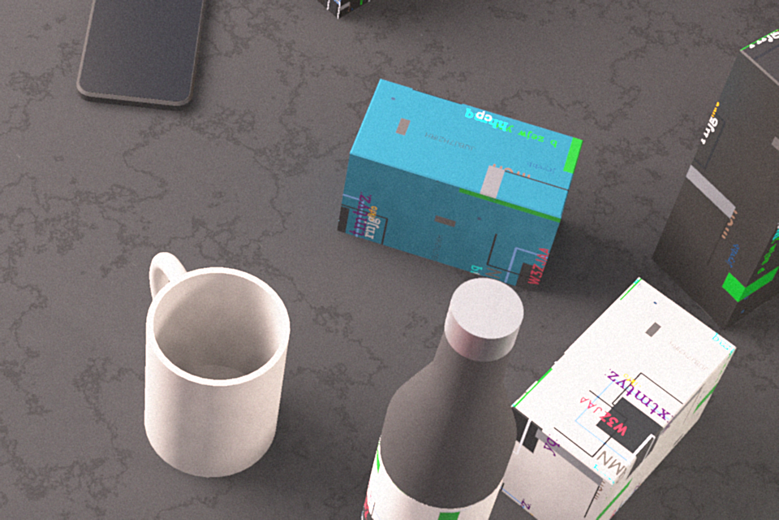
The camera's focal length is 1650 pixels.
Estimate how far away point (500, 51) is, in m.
1.088
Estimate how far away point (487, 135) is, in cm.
94.4
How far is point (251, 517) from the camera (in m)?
0.861
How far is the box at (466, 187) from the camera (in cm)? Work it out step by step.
Actual size ~ 12.3 cm
Endpoints: (351, 152), (561, 216)
Size in the image = sqrt((561 - 351)**2 + (216 - 152)**2) = 220 px
Distance = focal length * actual size / size in the image = 1650 * 12.3 / 220 = 92.2 cm
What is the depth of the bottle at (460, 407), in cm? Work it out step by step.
Actual size ~ 5.4 cm
Endpoints: (396, 392), (514, 420)
Size in the image = sqrt((514 - 396)**2 + (420 - 392)**2) = 121 px
Distance = focal length * actual size / size in the image = 1650 * 5.4 / 121 = 73.6 cm
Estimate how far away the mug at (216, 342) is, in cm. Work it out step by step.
Actual size ~ 11.3 cm
Endpoints: (208, 476), (221, 268)
Size in the image = sqrt((221 - 208)**2 + (476 - 268)**2) = 208 px
Distance = focal length * actual size / size in the image = 1650 * 11.3 / 208 = 89.6 cm
